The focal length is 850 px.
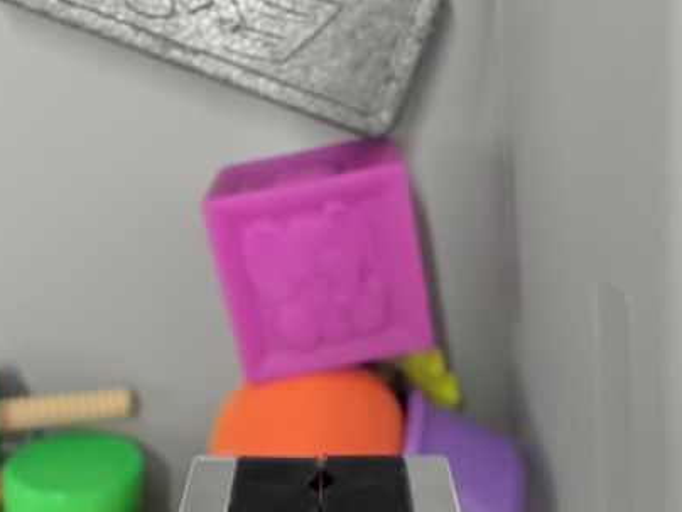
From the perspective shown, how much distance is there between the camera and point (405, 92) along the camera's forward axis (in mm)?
242

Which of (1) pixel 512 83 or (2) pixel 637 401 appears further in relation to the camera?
(1) pixel 512 83

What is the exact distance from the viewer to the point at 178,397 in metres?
0.299

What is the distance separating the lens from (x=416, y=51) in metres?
0.239

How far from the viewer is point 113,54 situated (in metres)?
0.265

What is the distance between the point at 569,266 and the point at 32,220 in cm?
17.1

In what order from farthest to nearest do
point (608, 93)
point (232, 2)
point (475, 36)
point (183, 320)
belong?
1. point (183, 320)
2. point (475, 36)
3. point (232, 2)
4. point (608, 93)

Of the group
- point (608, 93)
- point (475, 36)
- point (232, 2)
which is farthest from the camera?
point (475, 36)

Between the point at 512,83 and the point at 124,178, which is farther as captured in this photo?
the point at 124,178

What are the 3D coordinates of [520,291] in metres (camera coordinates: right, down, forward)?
(0.056, 0.011, 0.265)

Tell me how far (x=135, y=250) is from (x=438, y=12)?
0.405 ft

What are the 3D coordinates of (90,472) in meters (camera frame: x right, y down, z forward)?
(-0.081, 0.070, 0.277)

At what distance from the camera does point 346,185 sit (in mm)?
227

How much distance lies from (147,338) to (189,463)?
0.050m

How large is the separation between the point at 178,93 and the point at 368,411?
11.5cm

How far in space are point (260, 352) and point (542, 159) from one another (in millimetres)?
94

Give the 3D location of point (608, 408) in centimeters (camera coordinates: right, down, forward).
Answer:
(6.6, 3.7, 21.0)

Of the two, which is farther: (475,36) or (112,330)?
(112,330)

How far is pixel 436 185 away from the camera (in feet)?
0.909

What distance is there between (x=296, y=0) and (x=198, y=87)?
1.93 inches

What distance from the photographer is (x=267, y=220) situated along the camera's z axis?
0.229 metres

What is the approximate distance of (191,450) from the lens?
0.305m

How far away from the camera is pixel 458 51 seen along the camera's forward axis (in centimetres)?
26.2
